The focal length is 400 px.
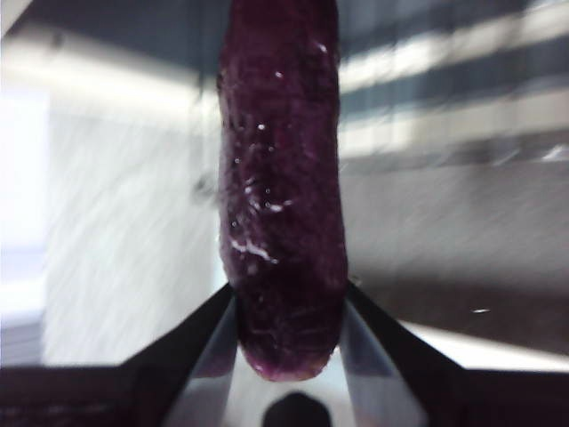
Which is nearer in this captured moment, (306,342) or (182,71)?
(306,342)

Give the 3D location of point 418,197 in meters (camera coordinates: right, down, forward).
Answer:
(0.075, -0.009, 0.237)

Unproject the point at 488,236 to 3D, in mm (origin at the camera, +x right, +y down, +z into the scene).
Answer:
(103, 12, 210)

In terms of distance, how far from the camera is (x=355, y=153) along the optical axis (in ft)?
0.875

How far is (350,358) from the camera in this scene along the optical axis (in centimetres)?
10.9

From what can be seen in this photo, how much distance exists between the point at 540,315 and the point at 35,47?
0.274 metres

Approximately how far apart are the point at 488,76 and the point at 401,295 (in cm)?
13.1

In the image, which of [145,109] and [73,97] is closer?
[73,97]

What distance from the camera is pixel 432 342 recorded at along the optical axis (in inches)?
9.06

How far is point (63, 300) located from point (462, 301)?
626mm

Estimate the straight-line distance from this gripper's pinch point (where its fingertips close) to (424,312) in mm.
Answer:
137

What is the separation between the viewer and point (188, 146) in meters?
0.402

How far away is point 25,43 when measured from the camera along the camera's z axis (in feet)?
0.617

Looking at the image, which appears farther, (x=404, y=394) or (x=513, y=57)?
(x=513, y=57)

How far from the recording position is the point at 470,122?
0.217 m

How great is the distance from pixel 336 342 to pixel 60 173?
67.2 centimetres

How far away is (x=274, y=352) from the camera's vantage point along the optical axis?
0.106 meters

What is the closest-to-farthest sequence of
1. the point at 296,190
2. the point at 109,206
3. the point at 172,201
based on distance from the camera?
the point at 296,190 < the point at 172,201 < the point at 109,206

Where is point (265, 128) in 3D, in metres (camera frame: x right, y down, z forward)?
(-0.007, -0.021, 0.102)

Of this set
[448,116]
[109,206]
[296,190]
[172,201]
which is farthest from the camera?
[109,206]

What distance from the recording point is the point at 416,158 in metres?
0.237

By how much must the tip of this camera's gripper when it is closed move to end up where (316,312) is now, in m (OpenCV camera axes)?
(0.005, -0.003, -0.018)

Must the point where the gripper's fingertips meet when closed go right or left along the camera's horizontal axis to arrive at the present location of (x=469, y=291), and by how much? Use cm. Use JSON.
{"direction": "right", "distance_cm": 9.5}

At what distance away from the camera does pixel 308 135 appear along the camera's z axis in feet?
0.340

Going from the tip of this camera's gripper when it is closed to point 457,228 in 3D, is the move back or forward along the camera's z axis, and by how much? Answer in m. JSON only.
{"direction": "forward", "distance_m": 0.098}

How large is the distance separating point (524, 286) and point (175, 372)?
0.185 m

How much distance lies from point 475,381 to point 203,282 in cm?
34.8
